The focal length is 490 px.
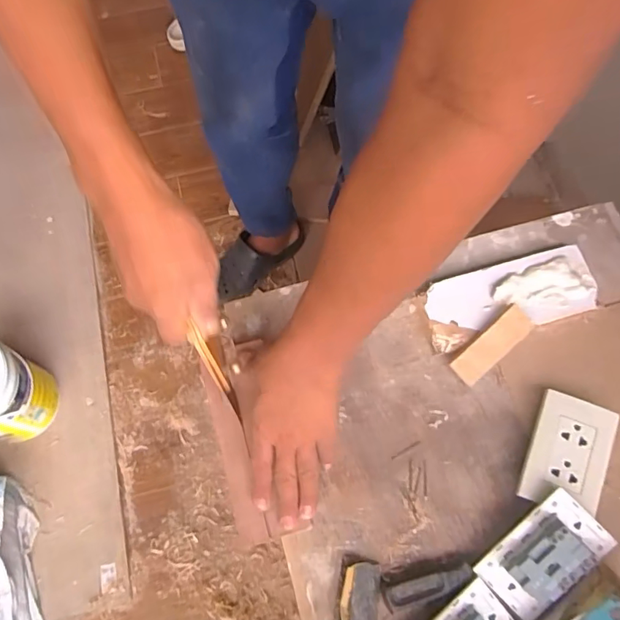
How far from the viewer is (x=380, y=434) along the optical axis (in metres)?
0.532

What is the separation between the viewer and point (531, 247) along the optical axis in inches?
24.18

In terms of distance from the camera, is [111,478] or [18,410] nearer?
[18,410]

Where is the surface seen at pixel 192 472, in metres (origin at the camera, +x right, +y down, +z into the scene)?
(-0.240, 0.332, 0.975)

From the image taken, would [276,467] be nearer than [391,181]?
No

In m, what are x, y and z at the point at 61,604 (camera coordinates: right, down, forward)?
(-0.464, 0.549, 0.870)

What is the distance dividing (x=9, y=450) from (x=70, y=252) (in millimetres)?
463

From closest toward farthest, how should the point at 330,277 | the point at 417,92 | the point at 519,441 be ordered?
the point at 417,92, the point at 330,277, the point at 519,441

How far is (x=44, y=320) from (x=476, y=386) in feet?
3.151

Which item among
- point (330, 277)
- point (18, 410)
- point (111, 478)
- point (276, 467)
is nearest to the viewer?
point (330, 277)

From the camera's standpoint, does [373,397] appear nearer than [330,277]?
No

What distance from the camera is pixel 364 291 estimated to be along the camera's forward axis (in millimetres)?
308

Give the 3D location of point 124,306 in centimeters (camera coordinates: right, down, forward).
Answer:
(-42.6, -0.8, 111.0)

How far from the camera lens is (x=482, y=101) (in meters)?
0.204

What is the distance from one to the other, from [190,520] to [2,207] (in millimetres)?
956

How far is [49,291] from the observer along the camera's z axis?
111.8 cm

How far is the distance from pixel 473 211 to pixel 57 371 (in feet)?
3.364

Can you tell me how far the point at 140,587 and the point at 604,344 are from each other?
87.8 centimetres

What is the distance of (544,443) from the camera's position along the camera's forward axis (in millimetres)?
504

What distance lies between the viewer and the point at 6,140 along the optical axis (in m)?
1.368

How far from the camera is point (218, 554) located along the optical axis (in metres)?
0.919

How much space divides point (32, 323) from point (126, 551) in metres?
0.544

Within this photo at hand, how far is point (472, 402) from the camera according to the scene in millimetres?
546
